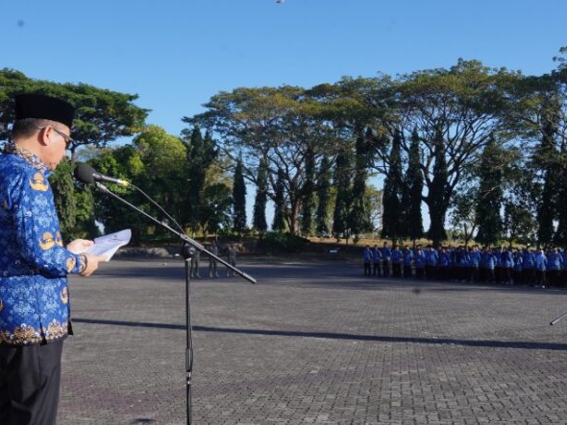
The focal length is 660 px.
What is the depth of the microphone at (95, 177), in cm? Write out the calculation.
Edges: (76, 162), (128, 185)
Actual span across the view ≈ 29.4 cm
Span in pixels = √((128 - 76)² + (185 - 162)²) = 57 px
Depth = focal length × actual span / span in pixels = 660 × 29.4 / 57 = 340.4 cm
